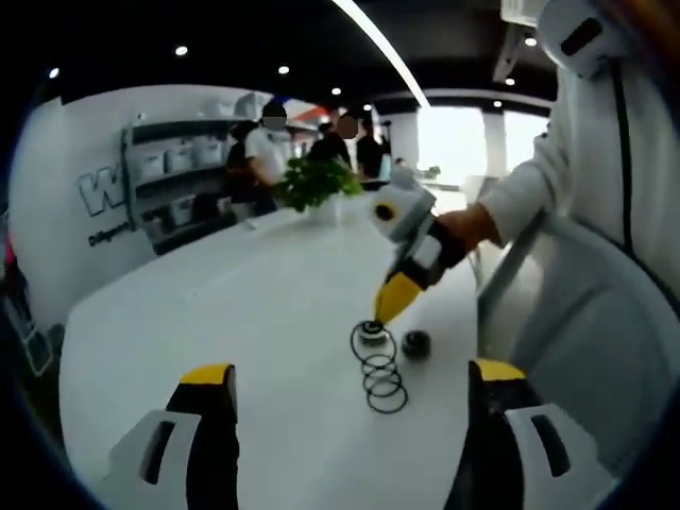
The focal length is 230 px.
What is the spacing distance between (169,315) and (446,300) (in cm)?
57.1

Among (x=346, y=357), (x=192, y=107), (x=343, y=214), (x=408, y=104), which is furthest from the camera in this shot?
(x=408, y=104)

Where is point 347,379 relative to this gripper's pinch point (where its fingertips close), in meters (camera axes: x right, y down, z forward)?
(-0.002, 0.082, 0.125)

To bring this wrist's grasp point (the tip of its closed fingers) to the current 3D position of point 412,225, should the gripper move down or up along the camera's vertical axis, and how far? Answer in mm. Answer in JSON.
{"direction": "up", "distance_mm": 101}

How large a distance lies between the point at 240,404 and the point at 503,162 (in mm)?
5479

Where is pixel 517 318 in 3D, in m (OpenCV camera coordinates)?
(0.238, 0.080, 0.242)

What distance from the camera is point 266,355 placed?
28.3 cm

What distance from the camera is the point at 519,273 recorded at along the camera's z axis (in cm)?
28.5

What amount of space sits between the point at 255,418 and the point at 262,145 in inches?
69.54

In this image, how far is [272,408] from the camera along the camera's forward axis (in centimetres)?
20.2

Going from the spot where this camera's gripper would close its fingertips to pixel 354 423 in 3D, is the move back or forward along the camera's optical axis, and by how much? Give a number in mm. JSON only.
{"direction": "forward", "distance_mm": 69}

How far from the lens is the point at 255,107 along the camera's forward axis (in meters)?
2.048

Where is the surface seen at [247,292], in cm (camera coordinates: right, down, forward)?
(-21.8, 6.9, 45.6)

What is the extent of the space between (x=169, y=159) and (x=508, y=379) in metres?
2.362

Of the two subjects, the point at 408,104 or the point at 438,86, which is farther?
the point at 408,104

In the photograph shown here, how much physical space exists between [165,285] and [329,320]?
0.545 metres

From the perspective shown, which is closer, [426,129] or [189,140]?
[189,140]

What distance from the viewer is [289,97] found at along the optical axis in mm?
2972

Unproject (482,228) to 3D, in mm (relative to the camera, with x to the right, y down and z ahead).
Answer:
(193, -46, 278)

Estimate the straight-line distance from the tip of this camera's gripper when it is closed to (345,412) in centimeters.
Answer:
12.9

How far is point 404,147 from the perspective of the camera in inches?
184.04

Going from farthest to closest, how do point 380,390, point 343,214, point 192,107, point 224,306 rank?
point 192,107 → point 343,214 → point 224,306 → point 380,390

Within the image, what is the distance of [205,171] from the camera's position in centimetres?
213.5

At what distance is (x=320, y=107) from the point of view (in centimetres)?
356.6

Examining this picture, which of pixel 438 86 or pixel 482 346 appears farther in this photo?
pixel 438 86

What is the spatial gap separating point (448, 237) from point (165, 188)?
8.781 feet

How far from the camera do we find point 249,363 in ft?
0.874
